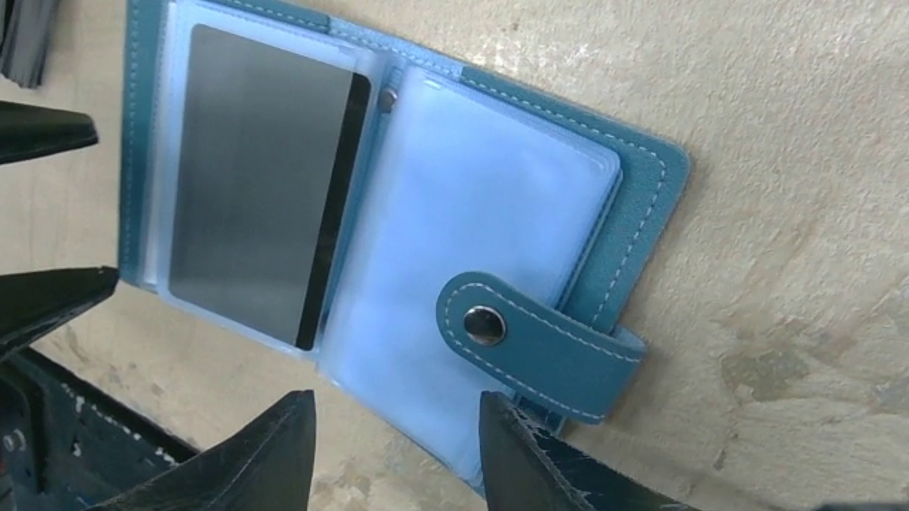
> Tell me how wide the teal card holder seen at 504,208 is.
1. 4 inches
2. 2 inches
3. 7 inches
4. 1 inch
1. 4 inches
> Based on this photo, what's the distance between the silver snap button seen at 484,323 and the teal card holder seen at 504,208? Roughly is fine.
1 inch
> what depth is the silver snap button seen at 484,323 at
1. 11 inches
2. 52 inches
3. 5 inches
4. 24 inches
3. 5 inches
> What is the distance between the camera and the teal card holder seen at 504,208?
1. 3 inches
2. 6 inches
2. 6 inches
